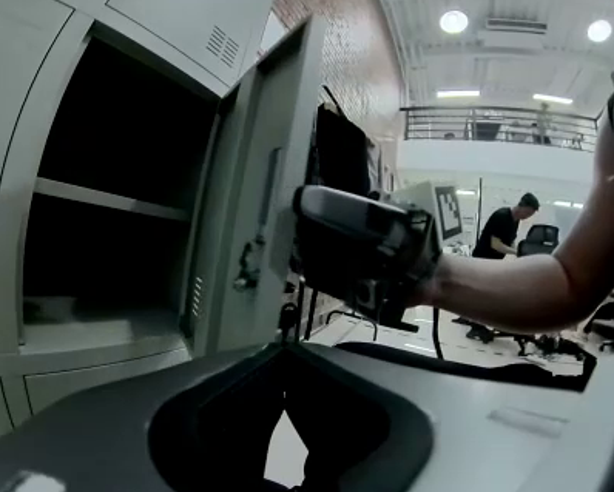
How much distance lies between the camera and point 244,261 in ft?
0.630

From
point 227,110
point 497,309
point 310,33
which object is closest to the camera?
point 310,33

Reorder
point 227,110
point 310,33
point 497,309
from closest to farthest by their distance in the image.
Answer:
point 310,33, point 497,309, point 227,110

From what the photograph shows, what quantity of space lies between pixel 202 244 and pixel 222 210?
8.4 cm

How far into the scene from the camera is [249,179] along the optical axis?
210 mm

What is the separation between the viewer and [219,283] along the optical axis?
0.222 m

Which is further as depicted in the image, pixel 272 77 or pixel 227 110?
pixel 227 110

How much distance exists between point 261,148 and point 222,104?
0.193 metres

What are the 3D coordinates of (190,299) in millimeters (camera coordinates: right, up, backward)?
(-170, -81, -315)

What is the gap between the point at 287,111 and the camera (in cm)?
16.1

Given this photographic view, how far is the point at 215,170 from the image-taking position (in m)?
0.295

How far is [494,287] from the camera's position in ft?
0.690

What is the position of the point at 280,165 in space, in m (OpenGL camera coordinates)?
(-0.019, 0.056, -0.156)

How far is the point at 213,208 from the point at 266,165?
0.124 m

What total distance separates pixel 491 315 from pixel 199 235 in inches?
14.87

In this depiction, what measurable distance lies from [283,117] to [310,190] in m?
0.068

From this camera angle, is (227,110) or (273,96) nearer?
(273,96)

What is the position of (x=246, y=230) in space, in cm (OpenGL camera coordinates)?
(-5.4, 1.4, -20.1)

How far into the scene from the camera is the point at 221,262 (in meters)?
0.222

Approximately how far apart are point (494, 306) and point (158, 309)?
1.718 feet

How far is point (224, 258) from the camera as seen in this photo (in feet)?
0.728

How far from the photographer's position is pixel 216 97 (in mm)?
324
